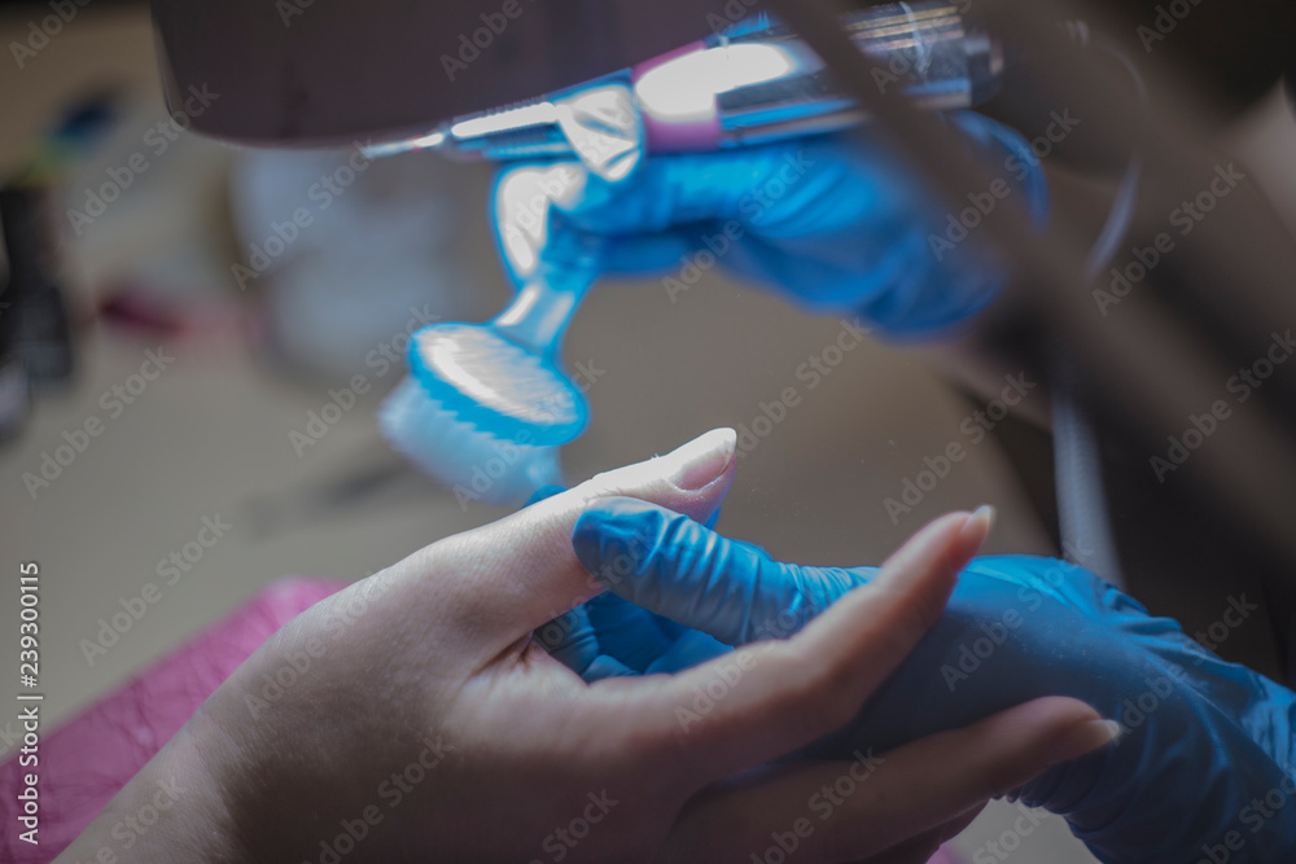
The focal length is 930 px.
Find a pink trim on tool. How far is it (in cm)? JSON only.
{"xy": [675, 127], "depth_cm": 21.8}
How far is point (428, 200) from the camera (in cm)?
30.3
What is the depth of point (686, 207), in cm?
24.2
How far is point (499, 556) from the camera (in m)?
0.180
